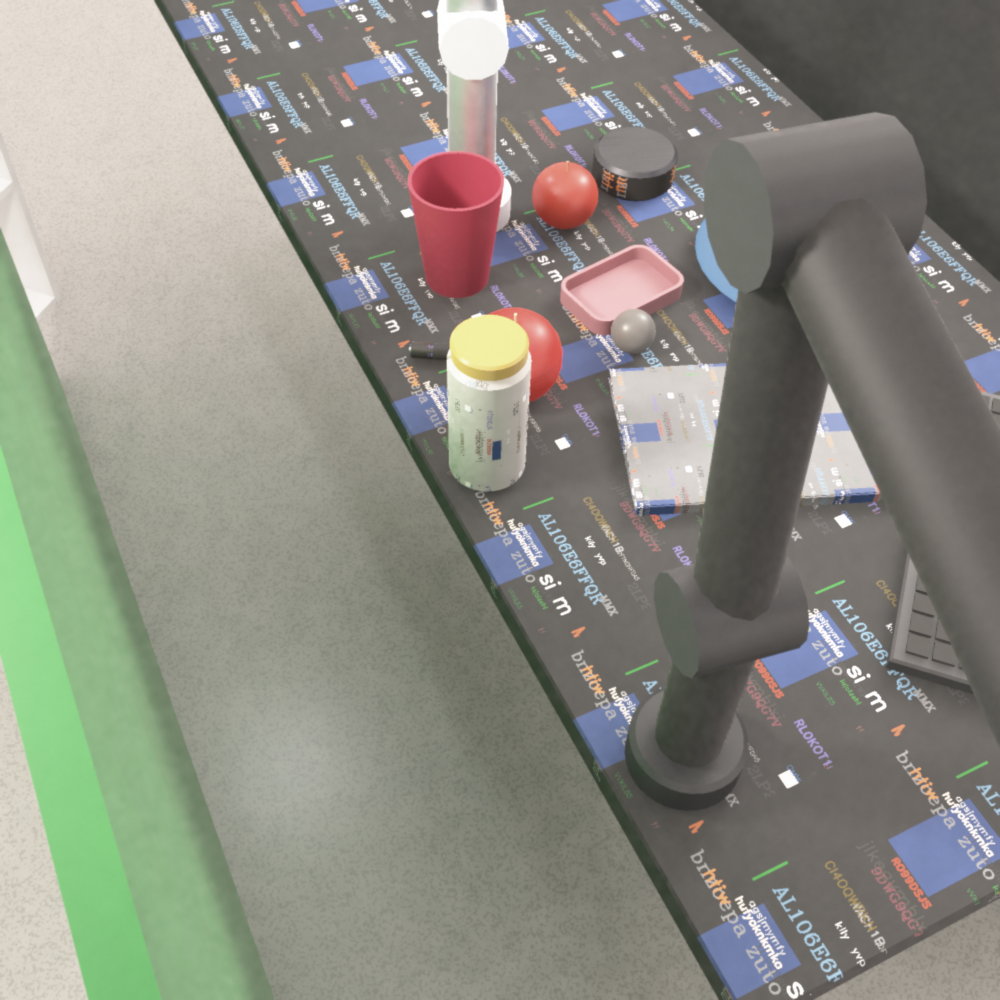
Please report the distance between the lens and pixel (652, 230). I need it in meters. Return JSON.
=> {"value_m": 1.166}
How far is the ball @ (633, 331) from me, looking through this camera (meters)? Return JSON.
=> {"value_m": 1.028}
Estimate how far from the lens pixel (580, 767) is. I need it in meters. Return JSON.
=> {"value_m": 1.629}
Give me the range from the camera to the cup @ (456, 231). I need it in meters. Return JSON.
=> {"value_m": 1.025}
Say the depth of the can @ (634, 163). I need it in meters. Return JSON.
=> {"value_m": 1.176}
